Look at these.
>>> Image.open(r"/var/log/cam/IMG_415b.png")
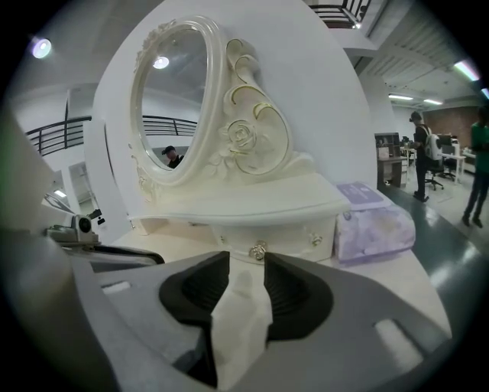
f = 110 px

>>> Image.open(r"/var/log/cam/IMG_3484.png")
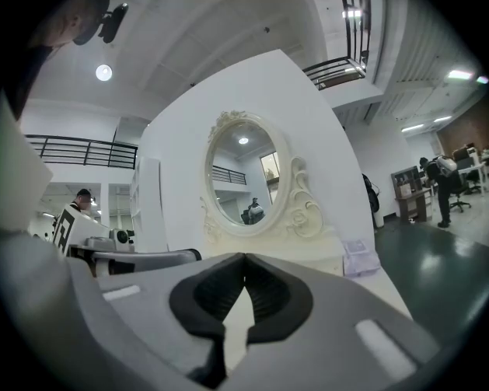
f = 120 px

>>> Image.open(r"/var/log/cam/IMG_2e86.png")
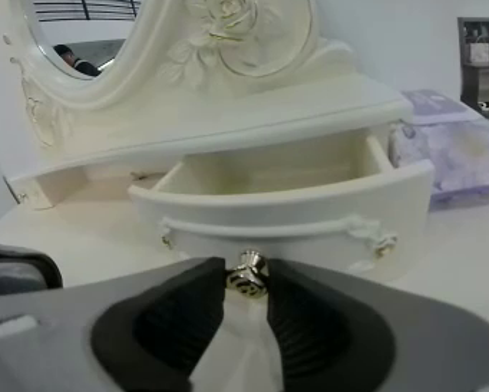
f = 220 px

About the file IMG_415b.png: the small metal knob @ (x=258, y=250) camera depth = 0.136 meters
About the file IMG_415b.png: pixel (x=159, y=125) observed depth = 3.581 meters
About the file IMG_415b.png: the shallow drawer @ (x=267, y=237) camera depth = 0.130 meters
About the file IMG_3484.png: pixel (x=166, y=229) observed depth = 1.146 meters
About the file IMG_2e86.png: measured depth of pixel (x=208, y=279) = 0.100 meters
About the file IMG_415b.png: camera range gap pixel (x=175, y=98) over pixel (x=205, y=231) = 3.125 meters
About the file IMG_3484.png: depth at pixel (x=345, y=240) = 0.337 meters
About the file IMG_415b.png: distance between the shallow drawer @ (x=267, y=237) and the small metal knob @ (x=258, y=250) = 0.023 meters
